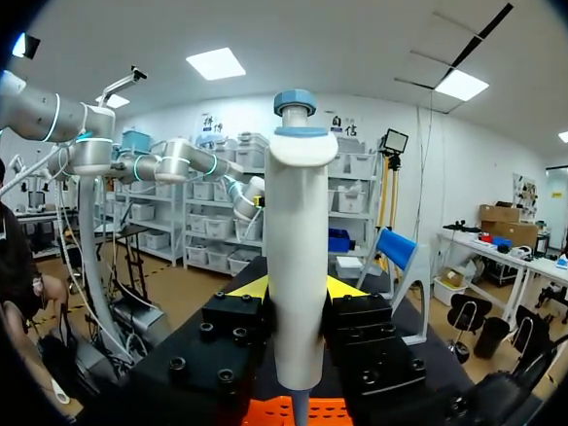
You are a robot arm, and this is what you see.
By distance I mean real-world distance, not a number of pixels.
The direct distance between the point at 148,127 and the point at 421,239 works out to 5.17 m.
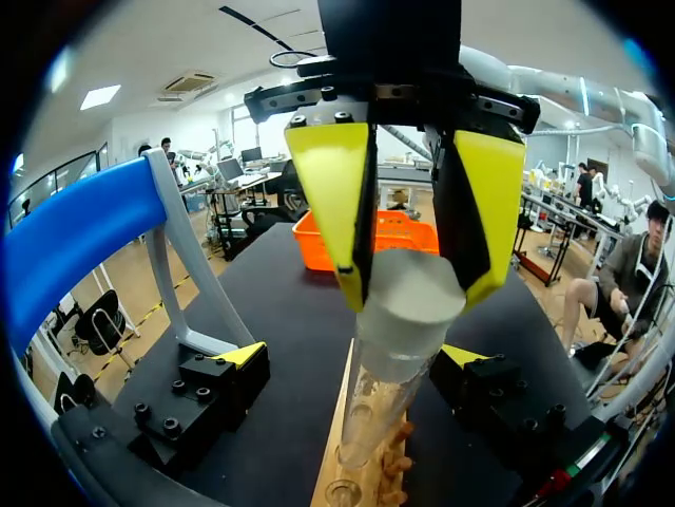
The direct distance between the point at 245,117 and the point at 204,239 works out to 4.15 m.
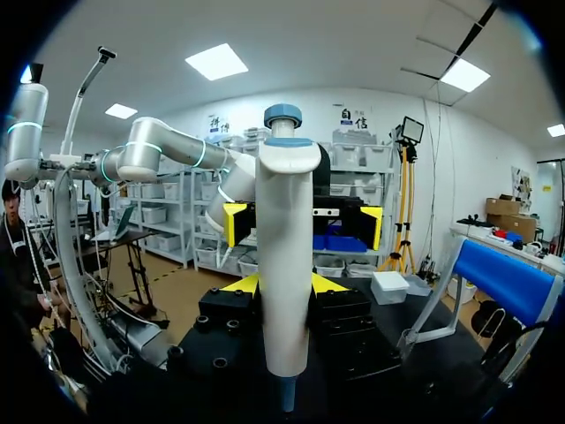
The direct distance between the point at 157,81 and the point at 226,117 works out to 1.30 m.
